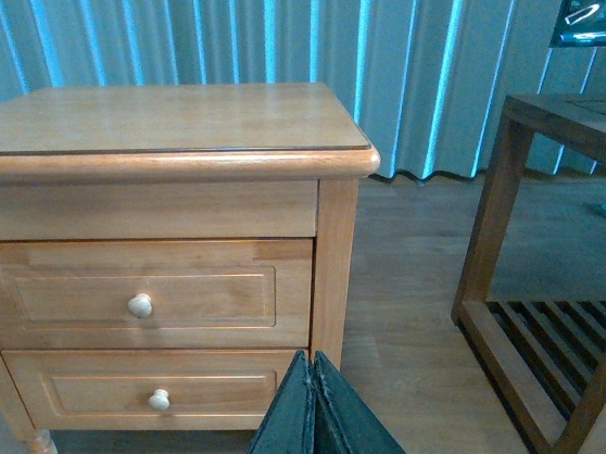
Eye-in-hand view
[request] I need to line up with the knob @ (138, 304). How far sideways in inches?
[reply] left: 5.5 inches
[request] how far till the fingertips are even with the knob @ (138, 304)
Give it in inches.
[reply] ~11.6 inches
